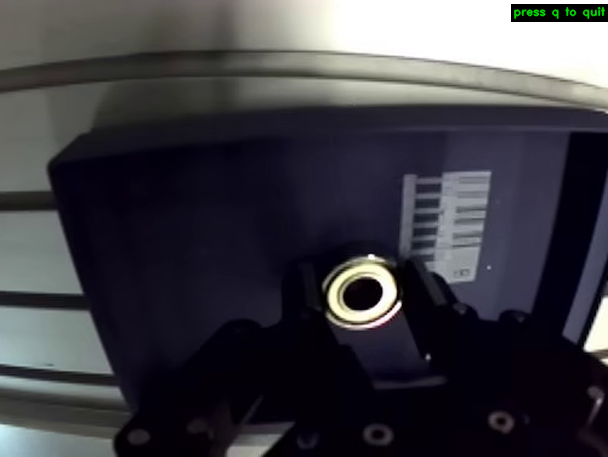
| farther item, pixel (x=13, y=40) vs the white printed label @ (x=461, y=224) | The white printed label @ (x=461, y=224) |
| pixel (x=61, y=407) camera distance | 0.22 m |
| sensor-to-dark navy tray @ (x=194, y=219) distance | 0.17 m |
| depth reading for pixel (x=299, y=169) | 0.16 m |
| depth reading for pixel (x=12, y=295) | 0.19 m |
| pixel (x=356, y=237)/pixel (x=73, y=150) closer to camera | Pixel (x=73, y=150) |
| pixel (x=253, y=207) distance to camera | 0.17 m |
